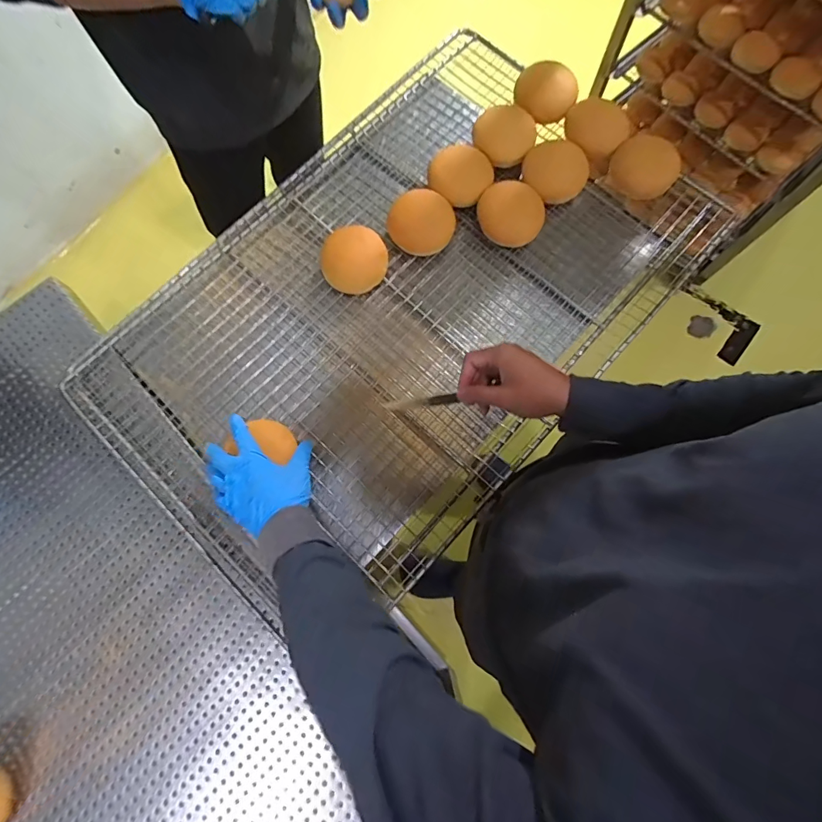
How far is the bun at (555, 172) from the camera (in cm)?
65.8
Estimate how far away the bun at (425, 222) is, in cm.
64.5
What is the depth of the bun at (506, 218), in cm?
64.7
